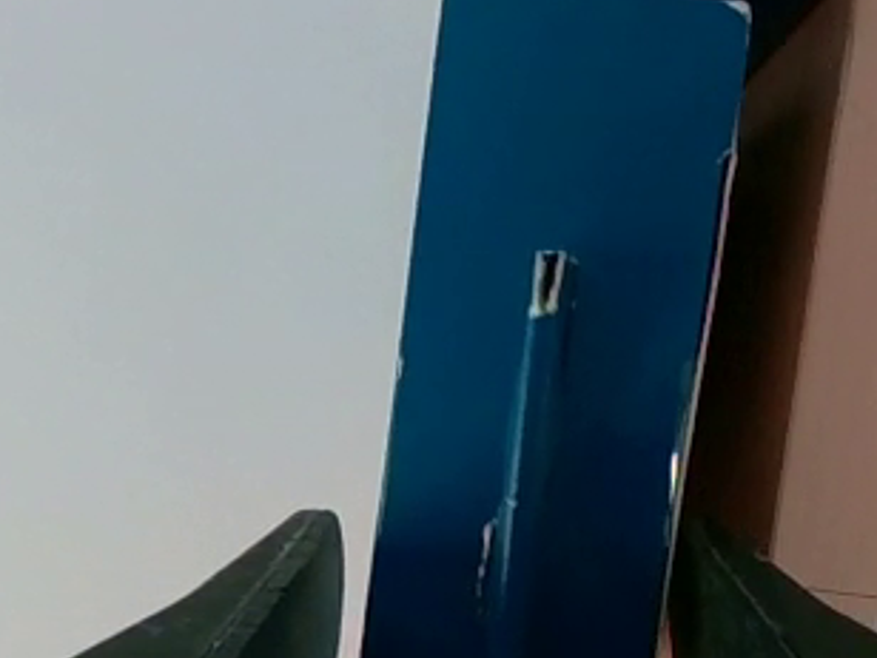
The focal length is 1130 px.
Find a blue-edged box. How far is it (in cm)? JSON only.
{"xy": [579, 138], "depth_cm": 11.6}
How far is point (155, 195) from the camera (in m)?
0.321
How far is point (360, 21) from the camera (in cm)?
32.0
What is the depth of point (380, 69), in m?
0.321
